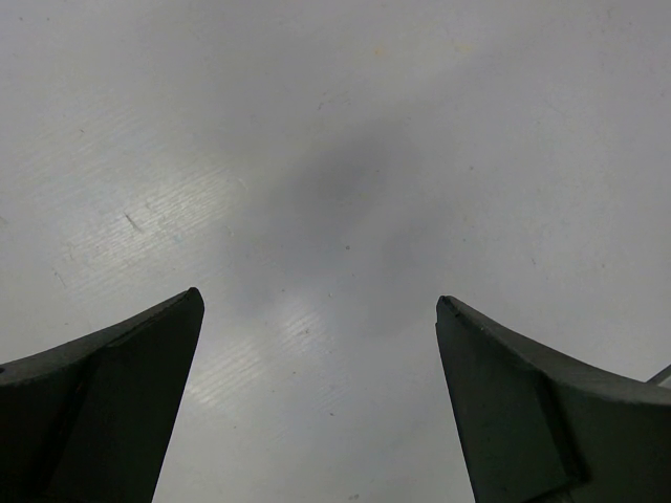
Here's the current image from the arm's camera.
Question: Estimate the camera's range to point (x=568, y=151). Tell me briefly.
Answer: Around 0.357 metres.

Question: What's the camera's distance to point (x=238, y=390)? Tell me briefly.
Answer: 0.329 metres or so.

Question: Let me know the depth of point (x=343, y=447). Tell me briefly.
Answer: Roughly 0.354 metres from the viewpoint.

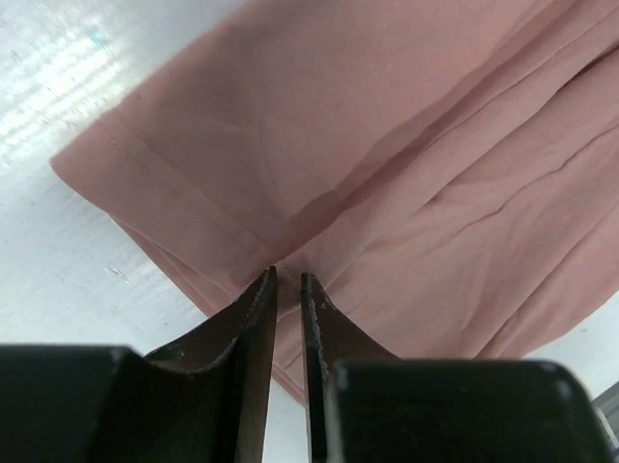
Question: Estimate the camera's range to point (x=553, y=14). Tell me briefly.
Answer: Around 0.162 metres.

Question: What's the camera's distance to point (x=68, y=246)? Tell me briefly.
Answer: 0.145 metres or so.

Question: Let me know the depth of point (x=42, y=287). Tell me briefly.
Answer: Roughly 0.148 metres from the viewpoint.

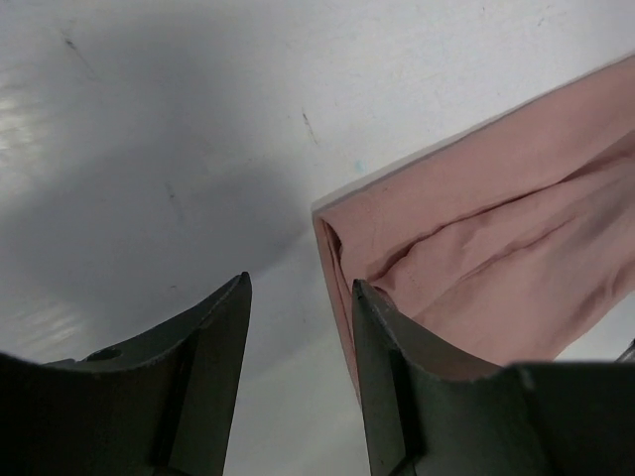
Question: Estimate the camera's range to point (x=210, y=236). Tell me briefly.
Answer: Around 0.161 metres.

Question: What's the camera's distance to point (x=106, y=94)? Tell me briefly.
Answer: 0.128 metres or so.

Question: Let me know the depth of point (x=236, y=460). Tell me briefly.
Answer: Roughly 0.203 metres from the viewpoint.

